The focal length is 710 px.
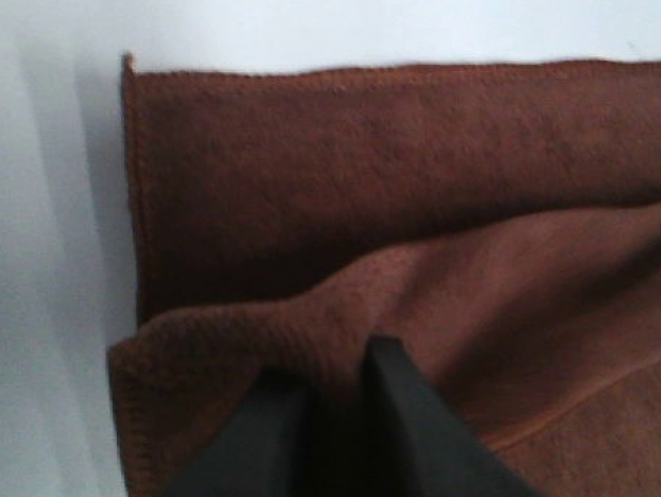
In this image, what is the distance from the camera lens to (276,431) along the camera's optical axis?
0.09m

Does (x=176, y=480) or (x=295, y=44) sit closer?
(x=176, y=480)

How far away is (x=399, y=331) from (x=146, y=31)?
0.09m

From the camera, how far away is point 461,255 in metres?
0.19

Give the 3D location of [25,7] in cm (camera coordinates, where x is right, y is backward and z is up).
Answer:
(-6.6, -15.2, 5.2)

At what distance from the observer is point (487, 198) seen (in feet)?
0.66

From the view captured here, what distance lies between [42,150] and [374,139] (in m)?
0.08

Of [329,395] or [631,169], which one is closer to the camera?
[329,395]

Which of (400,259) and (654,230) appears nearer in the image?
(400,259)

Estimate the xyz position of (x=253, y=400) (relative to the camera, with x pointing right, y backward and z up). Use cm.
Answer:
(-1.0, -9.6, -2.0)

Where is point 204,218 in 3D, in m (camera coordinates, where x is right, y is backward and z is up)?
(-0.030, -0.166, 0.007)

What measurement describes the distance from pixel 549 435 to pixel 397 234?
73mm

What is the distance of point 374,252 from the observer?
7.21 inches

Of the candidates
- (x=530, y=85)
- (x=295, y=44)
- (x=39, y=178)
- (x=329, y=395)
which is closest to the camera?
(x=329, y=395)

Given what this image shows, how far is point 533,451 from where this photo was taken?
0.663 ft

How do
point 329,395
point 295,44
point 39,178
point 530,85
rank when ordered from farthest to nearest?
1. point 530,85
2. point 295,44
3. point 39,178
4. point 329,395

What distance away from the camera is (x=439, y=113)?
0.20 meters

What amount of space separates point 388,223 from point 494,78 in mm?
57

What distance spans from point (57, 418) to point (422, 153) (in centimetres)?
11.0

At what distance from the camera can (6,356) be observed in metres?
0.15

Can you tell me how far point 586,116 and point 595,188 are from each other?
0.02m

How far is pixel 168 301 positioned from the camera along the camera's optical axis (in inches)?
6.40

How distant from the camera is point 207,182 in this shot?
0.17 meters
